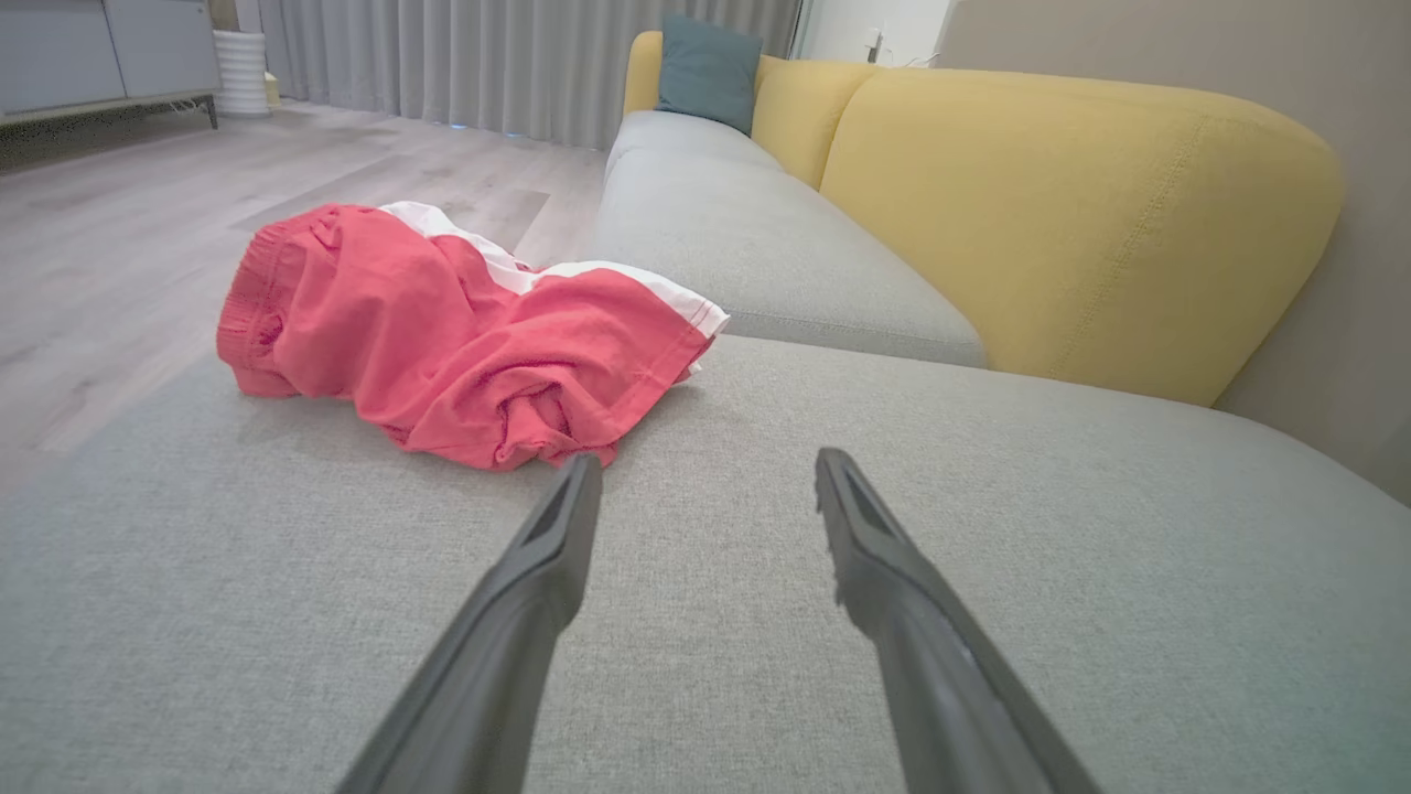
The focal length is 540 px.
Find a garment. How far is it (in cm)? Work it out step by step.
Position in the image: (440, 331)
Endpoints: (235, 273), (659, 401)
Span in pixels = √((659 - 235)² + (401 - 273)²) = 443 px
True span ≈ 23.1 cm
Depth = focal length × true span / span in pixels = 540 × 23.1 / 443 = 28.2 cm
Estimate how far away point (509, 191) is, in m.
2.194
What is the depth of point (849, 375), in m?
0.445
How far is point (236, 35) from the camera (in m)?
2.332
